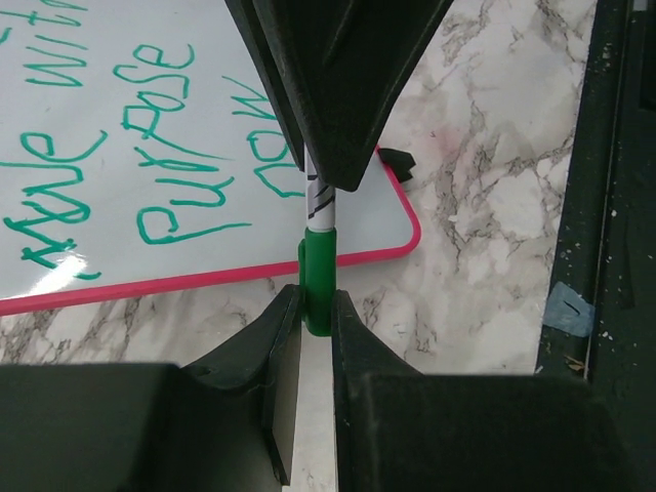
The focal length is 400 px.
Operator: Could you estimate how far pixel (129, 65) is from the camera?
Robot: 0.287 metres
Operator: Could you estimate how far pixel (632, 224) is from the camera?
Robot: 0.274 metres
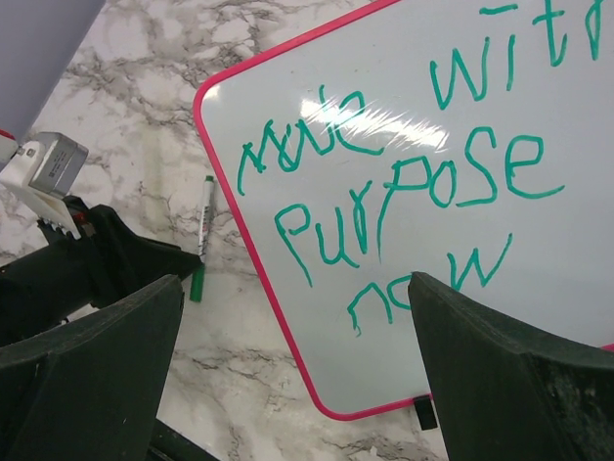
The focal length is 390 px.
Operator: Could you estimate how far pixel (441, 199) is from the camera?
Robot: 0.261 metres
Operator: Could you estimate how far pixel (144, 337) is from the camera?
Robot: 0.118 metres
